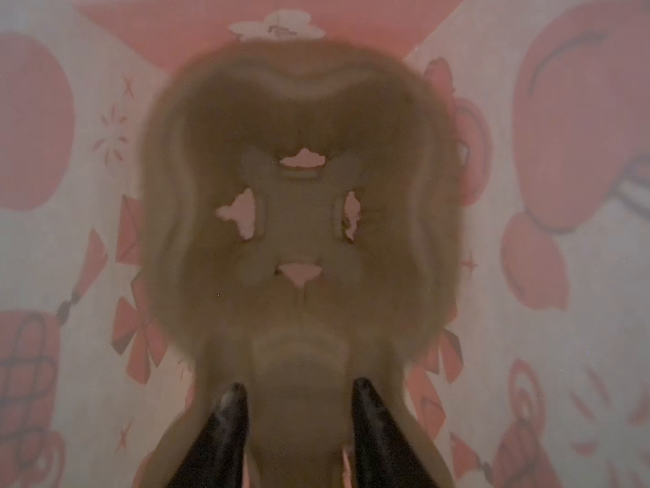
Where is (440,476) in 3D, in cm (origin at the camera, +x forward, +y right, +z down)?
(15.6, 5.1, 9.8)

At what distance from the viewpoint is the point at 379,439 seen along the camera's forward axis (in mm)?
75

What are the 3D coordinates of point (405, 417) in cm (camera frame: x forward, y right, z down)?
(15.5, 3.6, 7.4)

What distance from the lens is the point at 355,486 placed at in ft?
0.28

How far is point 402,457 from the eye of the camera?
7.0cm

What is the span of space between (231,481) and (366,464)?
0.03 metres

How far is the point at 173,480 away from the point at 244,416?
0.100ft

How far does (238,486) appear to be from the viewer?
8.7 cm

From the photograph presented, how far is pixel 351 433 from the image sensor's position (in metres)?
0.10

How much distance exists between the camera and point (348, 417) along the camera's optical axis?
0.10 metres

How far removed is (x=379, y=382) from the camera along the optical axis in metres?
0.13

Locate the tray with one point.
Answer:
[299,222]

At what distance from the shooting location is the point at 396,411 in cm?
13.7
